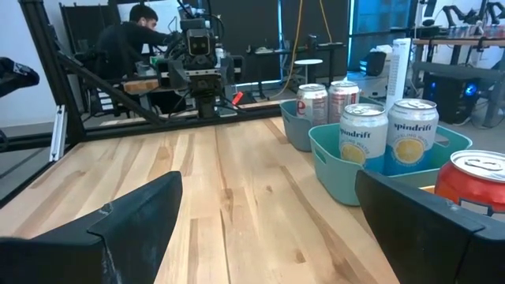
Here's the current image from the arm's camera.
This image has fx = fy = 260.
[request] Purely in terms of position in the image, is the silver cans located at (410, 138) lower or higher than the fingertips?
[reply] higher
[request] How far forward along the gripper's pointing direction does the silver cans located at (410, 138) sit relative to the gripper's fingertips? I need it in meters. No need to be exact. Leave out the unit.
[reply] 0.24
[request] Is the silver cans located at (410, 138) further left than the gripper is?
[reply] no
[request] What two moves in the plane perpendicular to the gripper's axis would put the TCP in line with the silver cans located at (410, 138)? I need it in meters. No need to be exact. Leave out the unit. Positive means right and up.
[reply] (0.22, -0.07)
